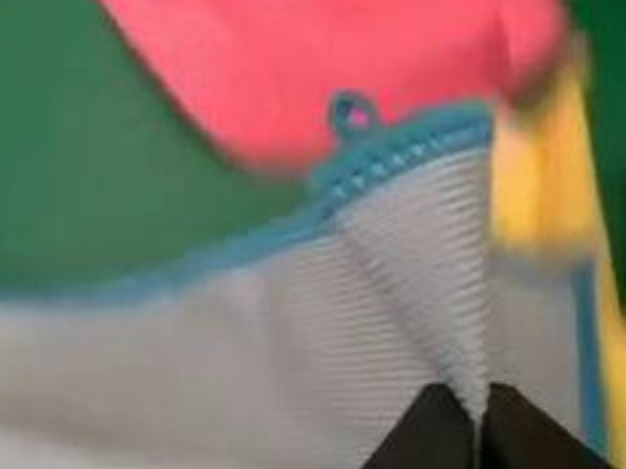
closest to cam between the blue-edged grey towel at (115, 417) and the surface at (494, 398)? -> the surface at (494, 398)
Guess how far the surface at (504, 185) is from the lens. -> 25.5 cm
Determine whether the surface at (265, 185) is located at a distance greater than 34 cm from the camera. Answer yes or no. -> no
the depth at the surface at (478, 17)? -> 26.4 cm
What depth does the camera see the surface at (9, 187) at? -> 26.1 cm
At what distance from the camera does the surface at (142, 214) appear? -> 26.4 cm
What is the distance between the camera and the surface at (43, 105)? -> 26.5 cm
